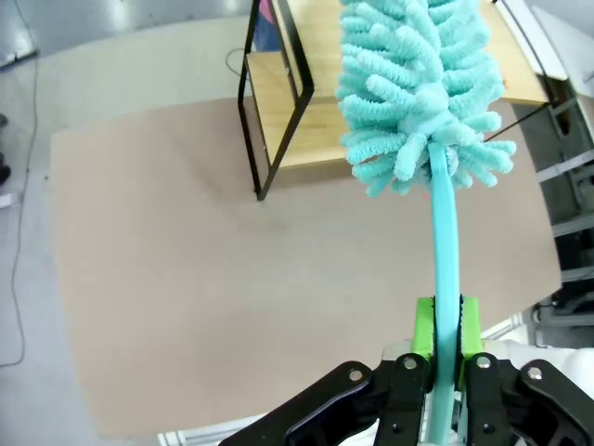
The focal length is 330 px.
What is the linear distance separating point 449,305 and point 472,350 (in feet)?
0.080

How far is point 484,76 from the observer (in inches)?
5.31

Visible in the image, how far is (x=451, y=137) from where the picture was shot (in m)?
0.132

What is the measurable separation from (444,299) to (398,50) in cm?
11.4

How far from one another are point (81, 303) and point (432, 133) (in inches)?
20.88

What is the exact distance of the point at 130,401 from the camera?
1.479 feet

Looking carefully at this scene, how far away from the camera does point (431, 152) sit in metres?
0.141

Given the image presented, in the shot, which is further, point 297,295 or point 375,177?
point 297,295

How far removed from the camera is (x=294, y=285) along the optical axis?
622 millimetres

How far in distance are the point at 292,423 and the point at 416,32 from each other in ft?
0.536

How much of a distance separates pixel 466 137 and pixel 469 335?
0.082m

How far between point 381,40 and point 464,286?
63.2 centimetres

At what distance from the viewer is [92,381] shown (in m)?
0.426

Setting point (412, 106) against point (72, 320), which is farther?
point (72, 320)

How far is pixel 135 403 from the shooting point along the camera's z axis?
0.454m

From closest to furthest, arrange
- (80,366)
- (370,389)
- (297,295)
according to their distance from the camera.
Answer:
1. (370,389)
2. (80,366)
3. (297,295)

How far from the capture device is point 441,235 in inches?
5.27

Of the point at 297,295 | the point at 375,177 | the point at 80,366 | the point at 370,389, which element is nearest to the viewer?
the point at 370,389

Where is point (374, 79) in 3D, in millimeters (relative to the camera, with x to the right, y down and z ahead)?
(31, -69, 131)

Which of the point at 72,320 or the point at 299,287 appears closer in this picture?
the point at 72,320

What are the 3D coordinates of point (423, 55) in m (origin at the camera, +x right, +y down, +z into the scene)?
(0.055, -0.084, 0.130)

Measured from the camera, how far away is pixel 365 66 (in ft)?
0.450

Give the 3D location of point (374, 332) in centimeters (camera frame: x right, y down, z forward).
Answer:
(14.4, 18.6, 65.3)
